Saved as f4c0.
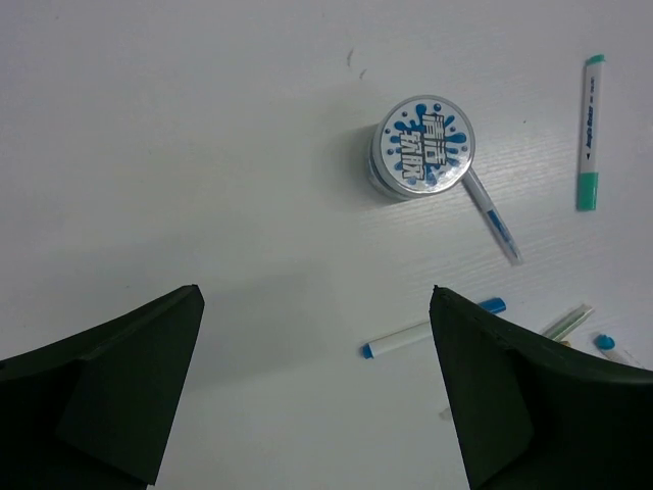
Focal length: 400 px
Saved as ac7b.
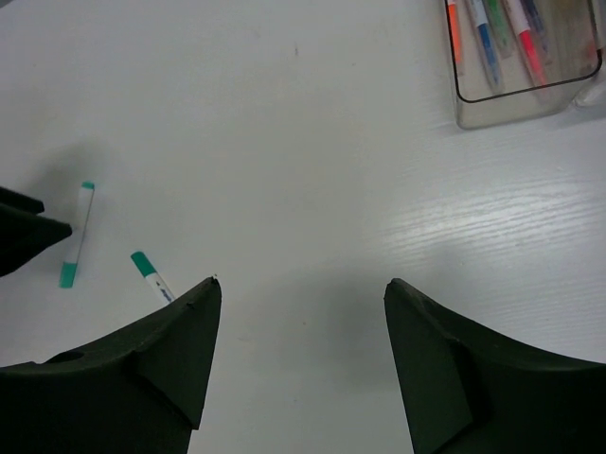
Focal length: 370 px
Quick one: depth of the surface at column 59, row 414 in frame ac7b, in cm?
5 cm from the camera.
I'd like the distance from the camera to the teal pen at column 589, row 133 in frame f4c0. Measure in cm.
It's 32 cm away.
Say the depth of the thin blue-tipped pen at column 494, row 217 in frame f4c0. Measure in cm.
Its depth is about 33 cm.
